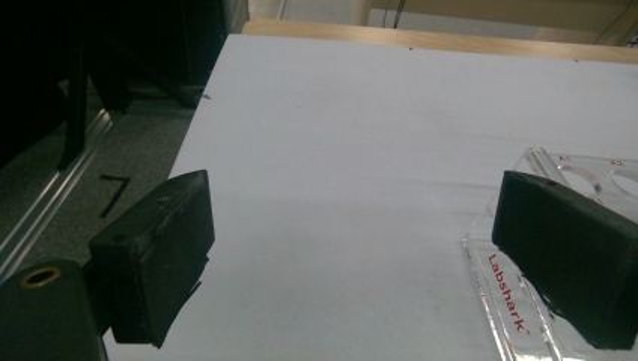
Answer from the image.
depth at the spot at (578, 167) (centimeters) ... 13.7
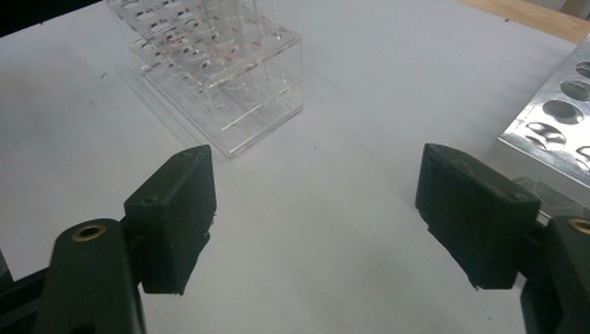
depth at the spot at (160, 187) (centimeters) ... 7.5
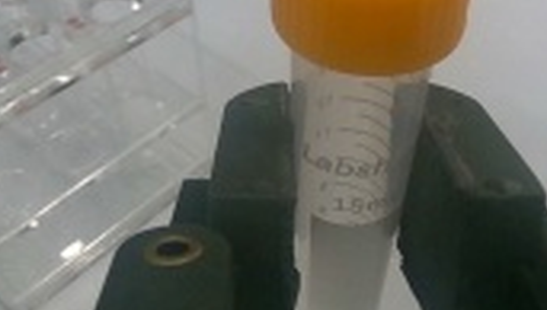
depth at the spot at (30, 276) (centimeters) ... 21.3
